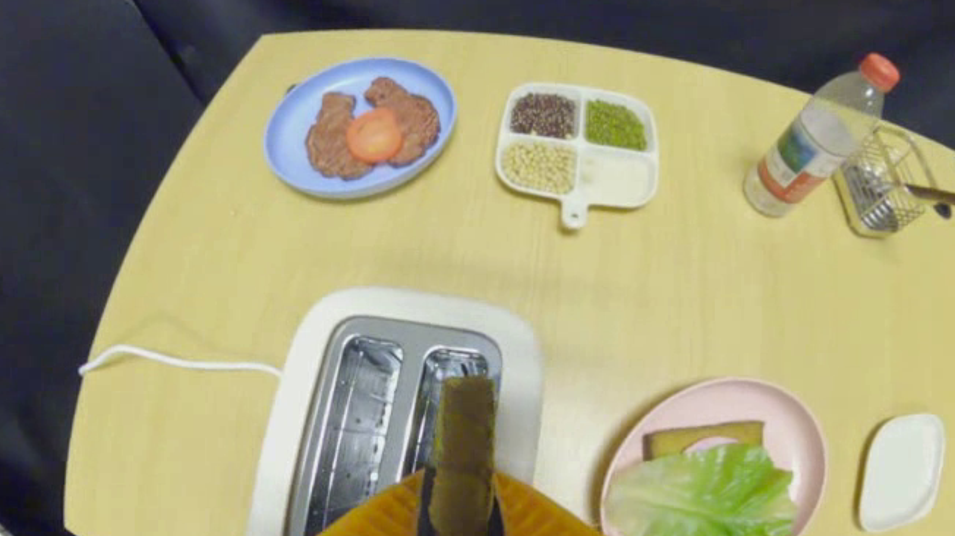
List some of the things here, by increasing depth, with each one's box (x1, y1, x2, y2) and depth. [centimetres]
- clear plastic bottle: [744, 53, 899, 217], 26.7 cm
- white divided tray: [495, 83, 659, 230], 42.7 cm
- tomato slice: [346, 108, 404, 164], 43.8 cm
- brown meat patty: [306, 91, 374, 180], 44.0 cm
- brown meat patty: [365, 76, 441, 167], 45.3 cm
- blue plate: [265, 57, 457, 199], 45.7 cm

